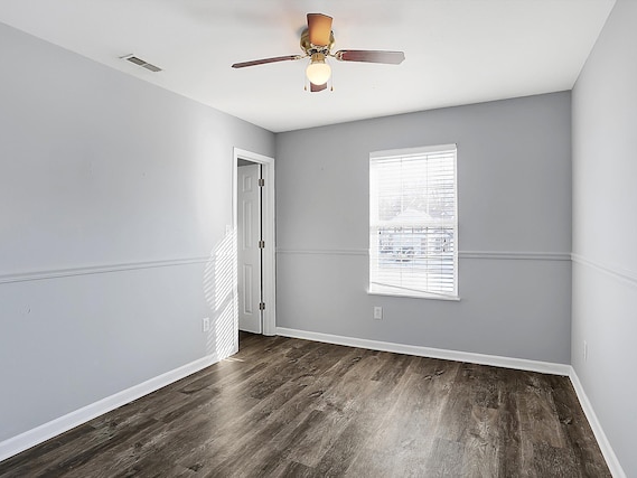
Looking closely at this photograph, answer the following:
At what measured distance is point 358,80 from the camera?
3.08 metres

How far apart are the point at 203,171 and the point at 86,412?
2.17 m

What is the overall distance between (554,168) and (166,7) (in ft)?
10.7

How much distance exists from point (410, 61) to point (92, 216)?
2.52m

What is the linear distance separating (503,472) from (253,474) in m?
1.33

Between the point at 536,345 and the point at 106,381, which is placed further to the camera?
the point at 536,345

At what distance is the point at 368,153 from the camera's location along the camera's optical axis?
165 inches

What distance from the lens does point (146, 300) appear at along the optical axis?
3.12 m

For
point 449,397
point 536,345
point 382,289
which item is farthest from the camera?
point 382,289

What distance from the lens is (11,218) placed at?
2.26 meters

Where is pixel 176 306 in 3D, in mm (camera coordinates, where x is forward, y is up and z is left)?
(3398, -596, 1264)

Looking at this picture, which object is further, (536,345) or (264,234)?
(264,234)

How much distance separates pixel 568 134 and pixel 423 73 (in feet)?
4.82

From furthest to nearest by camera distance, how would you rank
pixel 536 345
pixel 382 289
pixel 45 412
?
pixel 382 289
pixel 536 345
pixel 45 412

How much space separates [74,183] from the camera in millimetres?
2585

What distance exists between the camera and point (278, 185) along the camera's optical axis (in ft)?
15.5

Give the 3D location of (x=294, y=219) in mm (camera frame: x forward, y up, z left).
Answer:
(4644, 231, 286)

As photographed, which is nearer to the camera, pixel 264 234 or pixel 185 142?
pixel 185 142

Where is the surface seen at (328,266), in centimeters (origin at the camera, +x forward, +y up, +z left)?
(447, -33, -12)

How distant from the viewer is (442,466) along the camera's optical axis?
2103mm

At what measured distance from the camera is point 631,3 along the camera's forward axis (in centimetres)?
178

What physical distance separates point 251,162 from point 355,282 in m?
2.01

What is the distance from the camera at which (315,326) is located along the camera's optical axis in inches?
179
